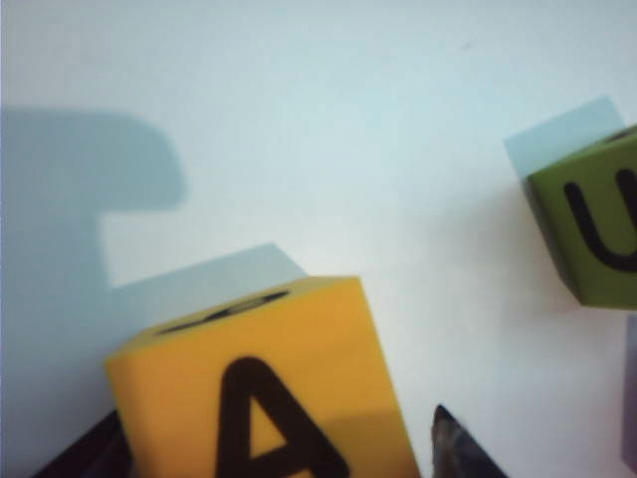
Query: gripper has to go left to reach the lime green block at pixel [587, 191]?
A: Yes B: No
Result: B
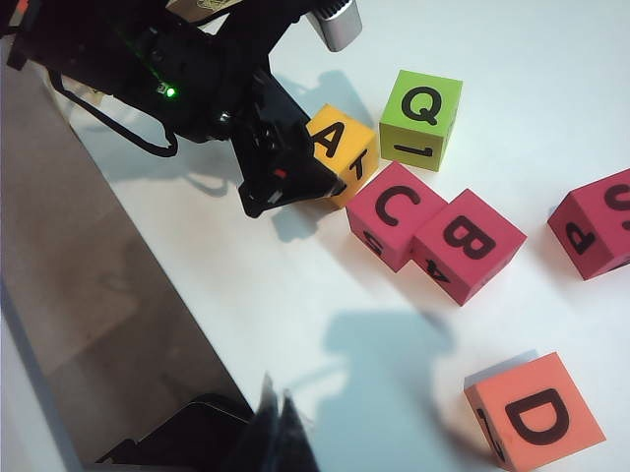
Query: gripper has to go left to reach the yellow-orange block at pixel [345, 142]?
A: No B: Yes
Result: A
